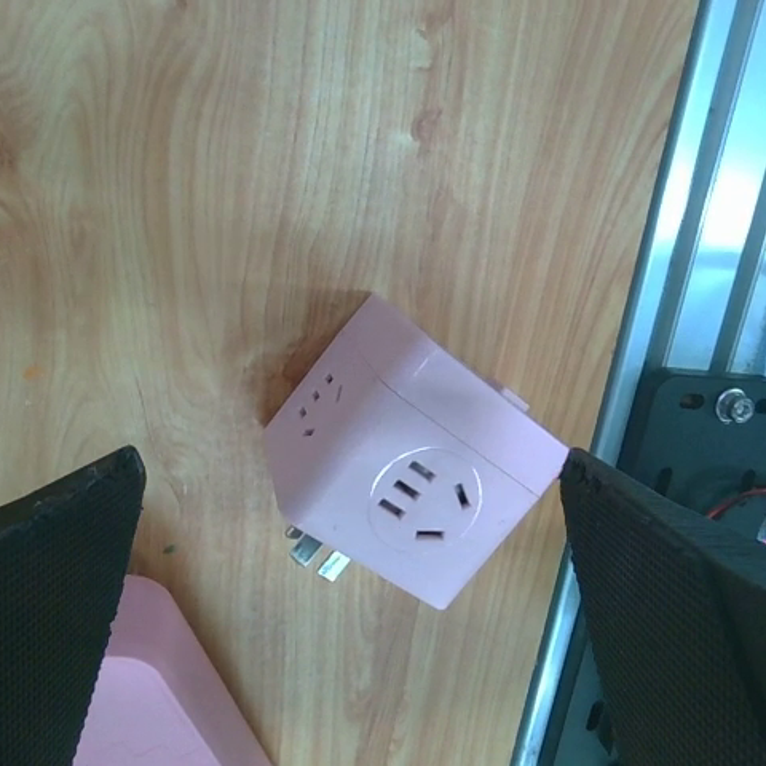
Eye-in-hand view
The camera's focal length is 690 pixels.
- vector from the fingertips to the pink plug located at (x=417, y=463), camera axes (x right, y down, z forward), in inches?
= 0.6, 0.1, 1.0
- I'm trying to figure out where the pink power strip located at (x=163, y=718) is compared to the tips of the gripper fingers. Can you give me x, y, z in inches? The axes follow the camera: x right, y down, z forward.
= -2.2, 3.0, 1.8
